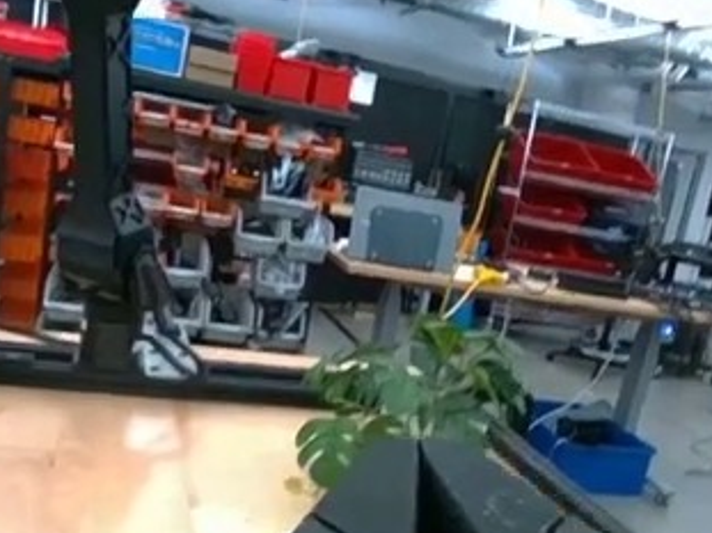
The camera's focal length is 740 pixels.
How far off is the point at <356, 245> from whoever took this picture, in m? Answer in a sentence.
Relative to the camera, the point at <356, 245> sits at a depth of 2.40 m.

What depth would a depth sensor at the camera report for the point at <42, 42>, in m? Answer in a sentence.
The point at <42, 42> lies at roughly 2.46 m from the camera.

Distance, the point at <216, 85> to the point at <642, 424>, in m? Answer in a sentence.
The actual distance between the point at <216, 85> and the point at <642, 424> is close to 2.81 m.

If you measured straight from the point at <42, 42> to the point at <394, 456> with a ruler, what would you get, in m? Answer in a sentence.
The point at <42, 42> and the point at <394, 456> sit about 2.69 m from each other.

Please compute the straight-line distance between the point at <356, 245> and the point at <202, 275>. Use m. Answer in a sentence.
As the crow flies, the point at <356, 245> to the point at <202, 275> is 0.50 m.

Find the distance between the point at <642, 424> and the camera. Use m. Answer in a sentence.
The point at <642, 424> is at a depth of 3.81 m.

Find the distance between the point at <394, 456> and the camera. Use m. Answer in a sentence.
The depth at the point at <394, 456> is 0.09 m.

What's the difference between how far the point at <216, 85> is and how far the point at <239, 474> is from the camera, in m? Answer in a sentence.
Behind the point at <239, 474>, at a greater camera distance, sits the point at <216, 85>, by 1.67 m.

